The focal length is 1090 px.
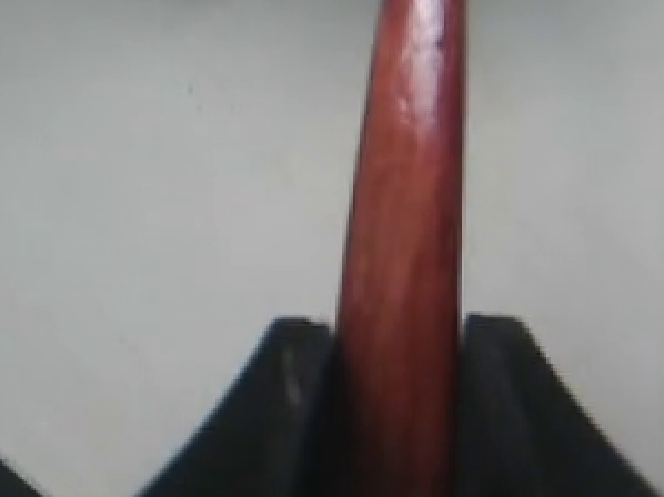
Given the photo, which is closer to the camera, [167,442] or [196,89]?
[196,89]

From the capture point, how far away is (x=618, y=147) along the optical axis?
10.66 inches

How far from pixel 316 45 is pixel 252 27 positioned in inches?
0.60

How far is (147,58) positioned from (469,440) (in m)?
0.158

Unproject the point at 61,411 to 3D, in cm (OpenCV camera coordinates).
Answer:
(-6.3, 3.8, 27.1)

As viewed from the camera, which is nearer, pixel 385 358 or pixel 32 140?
pixel 385 358

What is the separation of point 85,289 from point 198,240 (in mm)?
28

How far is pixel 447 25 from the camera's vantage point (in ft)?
0.361

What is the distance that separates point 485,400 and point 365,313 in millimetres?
16

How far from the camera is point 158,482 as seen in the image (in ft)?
0.288

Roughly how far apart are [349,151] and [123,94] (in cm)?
5.3

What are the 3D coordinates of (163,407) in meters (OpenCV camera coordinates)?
(-0.040, 0.038, 0.275)

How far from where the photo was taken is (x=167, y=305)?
0.868 ft

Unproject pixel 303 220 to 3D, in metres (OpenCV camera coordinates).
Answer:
(-0.007, -0.007, 0.262)

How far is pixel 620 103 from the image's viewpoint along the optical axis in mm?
266

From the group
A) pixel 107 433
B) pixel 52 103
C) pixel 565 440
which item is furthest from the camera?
pixel 107 433

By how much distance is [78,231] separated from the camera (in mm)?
253

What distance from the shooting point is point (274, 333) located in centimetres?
11.3

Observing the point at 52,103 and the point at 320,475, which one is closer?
the point at 320,475

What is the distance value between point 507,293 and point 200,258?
0.258ft

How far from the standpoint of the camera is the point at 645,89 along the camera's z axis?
266 millimetres

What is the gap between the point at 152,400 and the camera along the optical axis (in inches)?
10.78

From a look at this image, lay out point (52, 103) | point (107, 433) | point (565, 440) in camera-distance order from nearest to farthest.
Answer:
point (565, 440) < point (52, 103) < point (107, 433)
